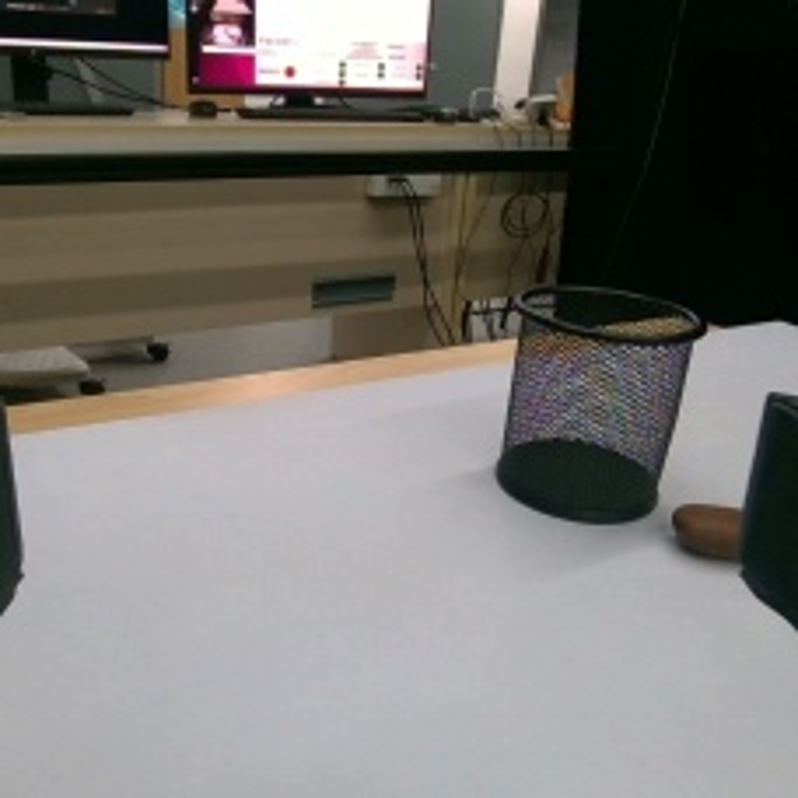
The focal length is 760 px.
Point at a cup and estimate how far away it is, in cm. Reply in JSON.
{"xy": [607, 341], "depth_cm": 33.5}
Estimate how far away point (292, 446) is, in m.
0.440
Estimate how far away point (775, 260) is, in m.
1.506
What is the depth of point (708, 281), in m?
1.621
